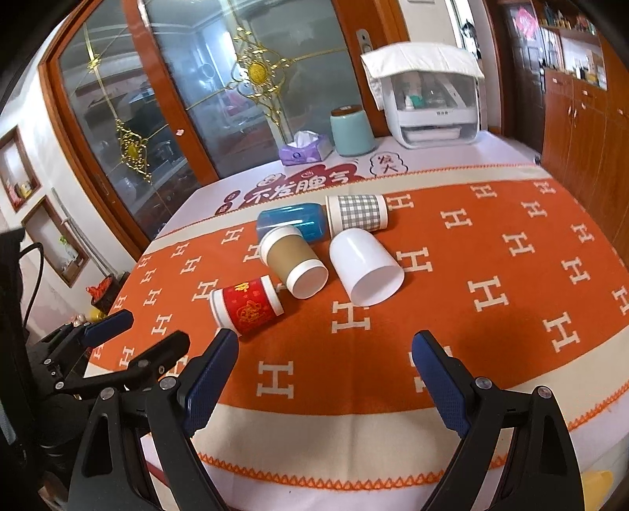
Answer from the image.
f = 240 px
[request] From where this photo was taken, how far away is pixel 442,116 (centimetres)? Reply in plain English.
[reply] The camera sees pixel 442,116 at a depth of 49.9 centimeters.
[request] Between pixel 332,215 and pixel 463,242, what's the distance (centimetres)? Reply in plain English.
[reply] The distance separating pixel 332,215 and pixel 463,242 is roughly 20.7 centimeters.
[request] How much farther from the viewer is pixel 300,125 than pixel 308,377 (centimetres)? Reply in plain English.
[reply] Relative to pixel 308,377, pixel 300,125 is further back by 51.9 centimeters.
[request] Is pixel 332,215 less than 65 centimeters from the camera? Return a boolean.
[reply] true
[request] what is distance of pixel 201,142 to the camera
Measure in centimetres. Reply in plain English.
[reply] The distance between the camera and pixel 201,142 comes out to 78.3 centimeters.
